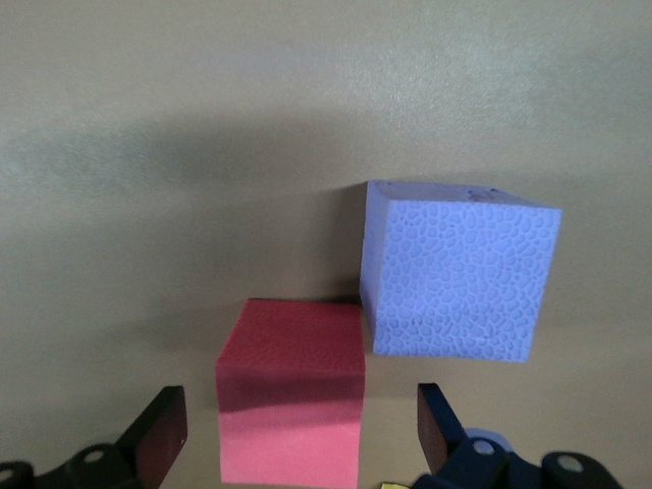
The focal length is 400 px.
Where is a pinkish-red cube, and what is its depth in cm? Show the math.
Location: (292, 402)
Endpoints: (216, 389), (362, 397)
Span in the image = sqrt((362 - 216)**2 + (397 - 389)**2) = 146 px
Real span ~ 5.7 cm
Distance = focal length * real span / span in the image = 400 * 5.7 / 146 = 15.6 cm
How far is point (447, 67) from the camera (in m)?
0.17
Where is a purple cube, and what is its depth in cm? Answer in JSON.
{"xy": [458, 271], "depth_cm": 13.7}
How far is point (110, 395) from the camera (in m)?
0.23
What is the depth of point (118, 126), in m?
0.18
